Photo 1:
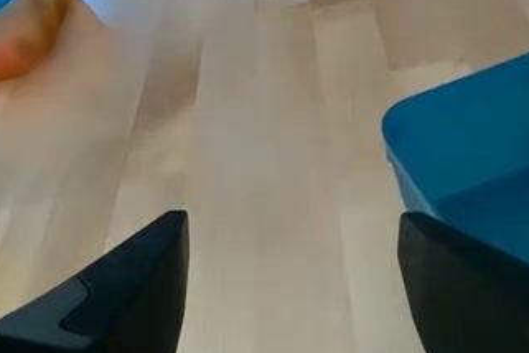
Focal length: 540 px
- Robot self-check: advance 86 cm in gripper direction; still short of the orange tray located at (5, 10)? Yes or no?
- no
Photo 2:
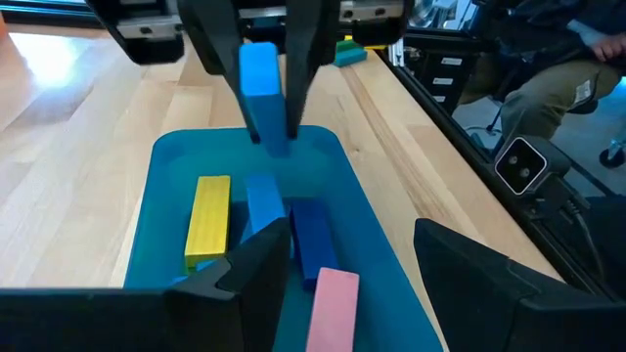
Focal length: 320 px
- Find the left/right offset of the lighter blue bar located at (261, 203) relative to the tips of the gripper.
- left 4.7 cm
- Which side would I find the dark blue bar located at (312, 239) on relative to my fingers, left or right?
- left
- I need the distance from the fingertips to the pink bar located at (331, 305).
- 8.1 cm
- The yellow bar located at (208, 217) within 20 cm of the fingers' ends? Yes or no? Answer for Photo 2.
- yes
